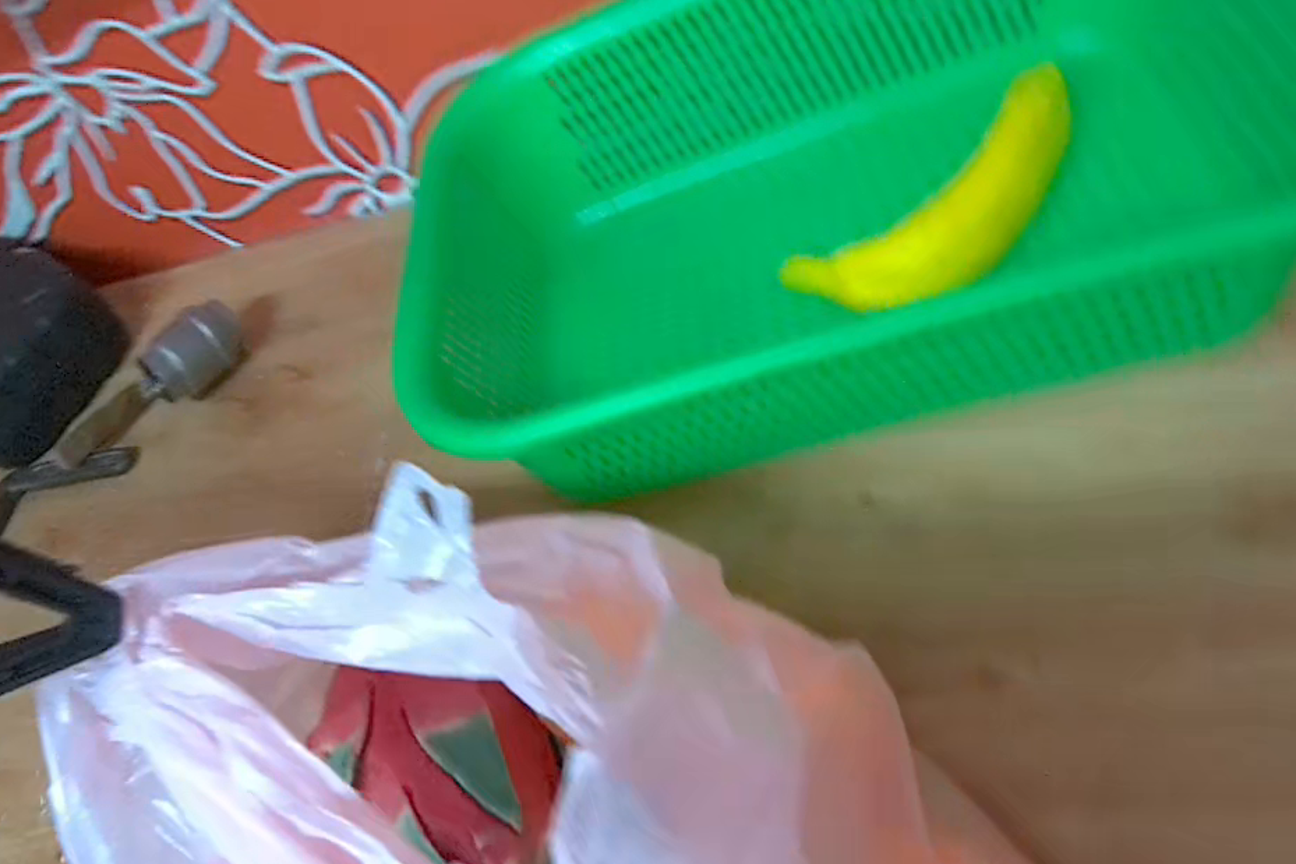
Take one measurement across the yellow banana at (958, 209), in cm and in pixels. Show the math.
True size ≈ 12.5 cm
Edge pixels: (840, 304), (1070, 121)
Size in the image = √((1070 − 840)² + (304 − 121)²) = 294 px
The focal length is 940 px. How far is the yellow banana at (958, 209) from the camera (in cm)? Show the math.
Depth = focal length × true size / size in the image = 940 × 12.5 / 294 = 40.0 cm
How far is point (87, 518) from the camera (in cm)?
61.9
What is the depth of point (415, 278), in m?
0.436
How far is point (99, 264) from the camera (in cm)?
82.2
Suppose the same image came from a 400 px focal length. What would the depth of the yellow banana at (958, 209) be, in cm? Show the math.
Depth = focal length × true size / size in the image = 400 × 12.5 / 294 = 17.0 cm
